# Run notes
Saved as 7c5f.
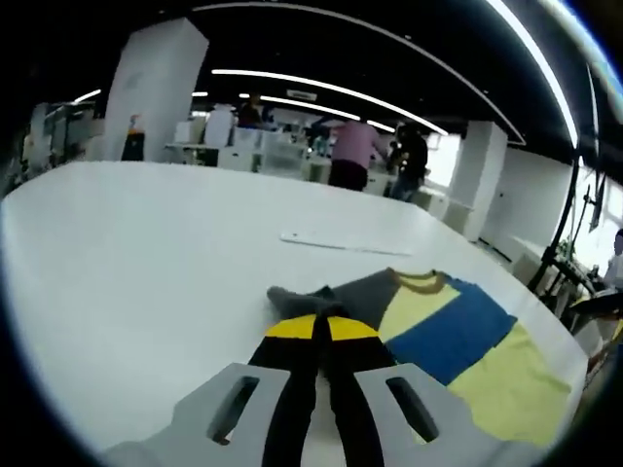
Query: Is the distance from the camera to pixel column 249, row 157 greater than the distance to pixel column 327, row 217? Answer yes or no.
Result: Yes.
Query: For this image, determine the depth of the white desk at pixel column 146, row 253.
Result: 0.23 m.
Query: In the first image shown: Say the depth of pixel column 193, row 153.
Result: 2.41 m.
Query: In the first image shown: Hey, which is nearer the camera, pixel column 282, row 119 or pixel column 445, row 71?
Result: Pixel column 445, row 71.
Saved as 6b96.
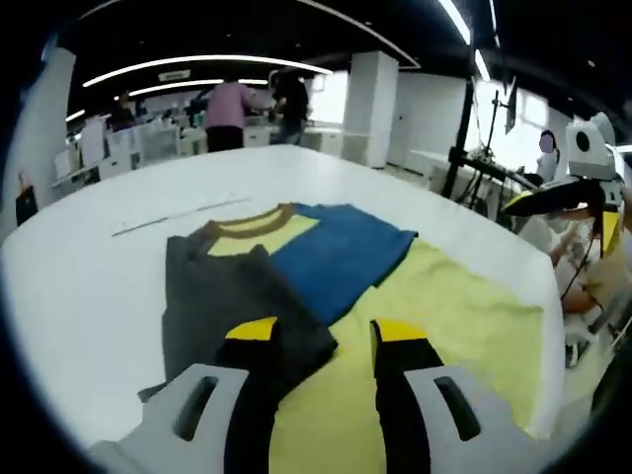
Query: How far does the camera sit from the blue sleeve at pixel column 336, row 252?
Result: 0.24 m.
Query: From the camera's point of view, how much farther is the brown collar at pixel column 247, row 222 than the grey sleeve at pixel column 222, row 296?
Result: 0.12 m.
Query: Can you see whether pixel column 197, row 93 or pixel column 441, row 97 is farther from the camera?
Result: Pixel column 197, row 93.
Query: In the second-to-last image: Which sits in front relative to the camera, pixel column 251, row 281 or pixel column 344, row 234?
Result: Pixel column 251, row 281.
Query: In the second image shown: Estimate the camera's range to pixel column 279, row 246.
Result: 0.25 m.
